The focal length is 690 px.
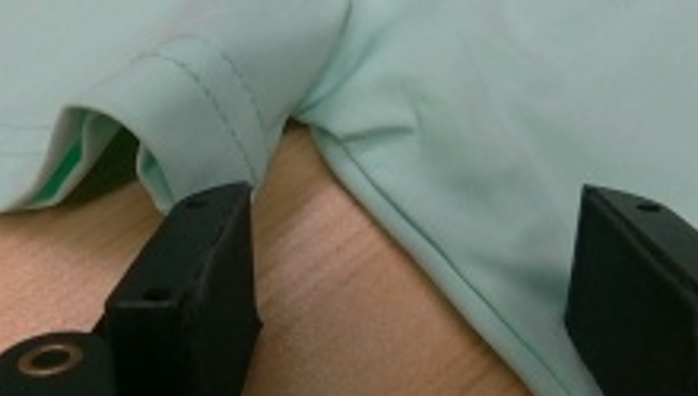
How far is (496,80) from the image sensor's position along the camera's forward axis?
0.131 meters

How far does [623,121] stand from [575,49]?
1.8 centimetres

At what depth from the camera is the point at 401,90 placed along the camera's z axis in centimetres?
12.9

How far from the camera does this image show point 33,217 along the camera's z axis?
0.384 feet

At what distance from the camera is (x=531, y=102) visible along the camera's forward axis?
0.129 m

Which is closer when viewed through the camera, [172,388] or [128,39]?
[172,388]

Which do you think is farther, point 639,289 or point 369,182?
point 369,182

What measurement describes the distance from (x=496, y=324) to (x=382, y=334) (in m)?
0.018

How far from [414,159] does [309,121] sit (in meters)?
0.020

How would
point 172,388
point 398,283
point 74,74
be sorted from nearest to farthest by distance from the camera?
point 172,388, point 398,283, point 74,74

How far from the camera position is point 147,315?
0.216 ft

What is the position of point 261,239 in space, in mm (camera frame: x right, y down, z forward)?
(-14, 7, 115)

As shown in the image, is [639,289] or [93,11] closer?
[639,289]

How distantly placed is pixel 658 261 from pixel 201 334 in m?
0.050

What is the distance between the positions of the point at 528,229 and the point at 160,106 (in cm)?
6.3

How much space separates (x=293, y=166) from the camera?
0.122 meters

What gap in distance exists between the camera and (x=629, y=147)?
0.406 feet

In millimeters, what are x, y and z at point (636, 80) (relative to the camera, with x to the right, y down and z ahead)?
(55, -22, 131)

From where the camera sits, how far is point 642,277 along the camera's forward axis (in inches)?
3.02

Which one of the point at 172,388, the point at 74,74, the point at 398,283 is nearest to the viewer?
the point at 172,388

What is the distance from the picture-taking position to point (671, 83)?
13.1 cm

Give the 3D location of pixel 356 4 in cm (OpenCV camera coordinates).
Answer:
(0.2, -3.8, 13.8)

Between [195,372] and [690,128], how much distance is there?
102mm
